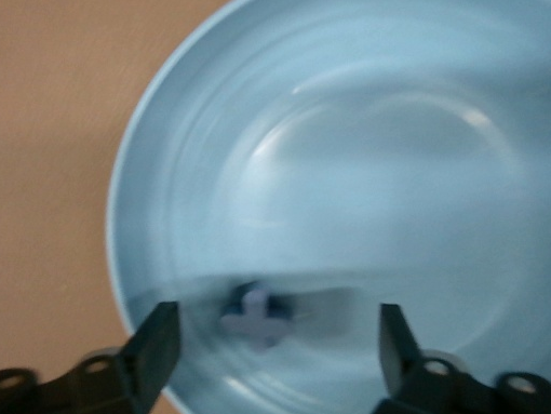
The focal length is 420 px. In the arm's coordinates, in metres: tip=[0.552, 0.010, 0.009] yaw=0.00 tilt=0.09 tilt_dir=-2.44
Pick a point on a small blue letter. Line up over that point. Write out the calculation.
Small blue letter: at (258, 309)
Where the gripper would land: (280, 327)
Offset right in the image ≈ -0.008 m
Offset up in the image ≈ 0.008 m
Image right, in the arm's axes = (cos(yaw), sin(yaw)) = (cos(0.00), sin(0.00)) = (1.000, 0.000)
Image up, in the arm's axes = (-sin(yaw), cos(yaw)) = (0.000, 1.000)
Move = offset right × image right + offset up × image up = -0.008 × (1.000, 0.000) + 0.008 × (0.000, 1.000) = (-0.008, 0.008) m
New position = tip + move = (0.552, 0.010) + (-0.008, 0.008) = (0.544, 0.018) m
Length of the move = √((-0.008)² + 0.008²) = 0.011 m
Already lined up (within 0.02 m)? 0.011 < 0.02, so yes
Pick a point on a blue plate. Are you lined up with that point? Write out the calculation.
Blue plate: at (389, 106)
Where the gripper would land: (280, 327)
Offset right in the image ≈ 0.043 m
Offset up in the image ≈ 0.088 m
Image right, in the arm's axes = (cos(yaw), sin(yaw)) = (cos(0.00), sin(0.00)) = (1.000, 0.000)
Image up, in the arm's axes = (-sin(yaw), cos(yaw)) = (0.000, 1.000)
Move = offset right × image right + offset up × image up = 0.043 × (1.000, 0.000) + 0.088 × (0.000, 1.000) = (0.043, 0.088) m
New position = tip + move = (0.552, 0.010) + (0.043, 0.088) = (0.595, 0.098) m
Length of the move = √(0.043² + 0.088²) = 0.098 m
Lined up (within 0.02 m)? 0.098 ≥ 0.02, so no
